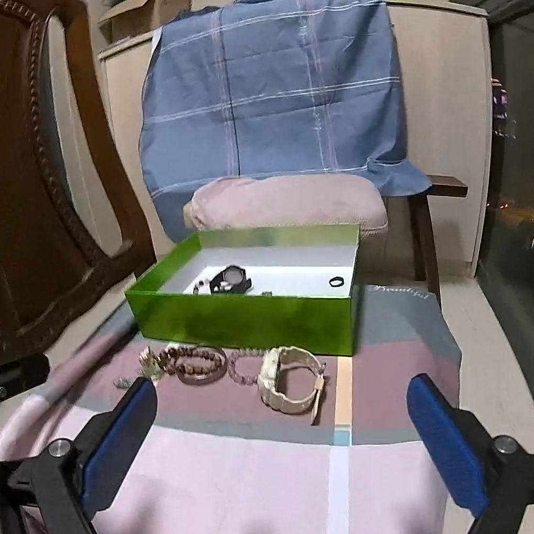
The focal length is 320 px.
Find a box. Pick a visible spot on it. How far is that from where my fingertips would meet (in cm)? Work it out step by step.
Where the fingertips would meet: pixel (287, 379), depth: about 12.9 cm
Box: pixel (293, 263), depth: about 51.4 cm
Ahead = object depth - fingertip depth = 51.4 - 12.9 = 38.5 cm
Right of the fingertips: about 1.3 cm
Down from the fingertips: about -7.9 cm
Total distance = sqrt(ahead^2 + right^2 + down^2) = sqrt(38.5^2 + 1.3^2 + (-7.9)^2) = 39.3 cm
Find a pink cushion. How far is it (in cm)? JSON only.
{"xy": [296, 199], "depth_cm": 59.1}
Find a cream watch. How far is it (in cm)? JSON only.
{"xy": [279, 357], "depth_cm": 29.5}
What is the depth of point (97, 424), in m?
0.077
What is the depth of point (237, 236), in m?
0.517
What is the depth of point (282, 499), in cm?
20.5
